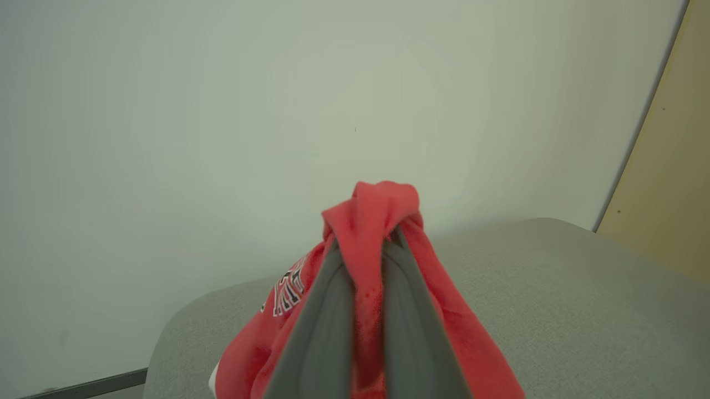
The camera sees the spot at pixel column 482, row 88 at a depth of 52 centimetres.
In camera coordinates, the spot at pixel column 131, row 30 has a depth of 34 centimetres.
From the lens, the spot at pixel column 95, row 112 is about 37 centimetres away.
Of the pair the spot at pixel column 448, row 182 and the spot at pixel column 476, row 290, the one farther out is the spot at pixel column 448, row 182.
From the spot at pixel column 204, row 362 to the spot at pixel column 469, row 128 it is 59 centimetres.
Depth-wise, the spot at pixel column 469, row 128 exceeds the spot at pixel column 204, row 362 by 25 centimetres.
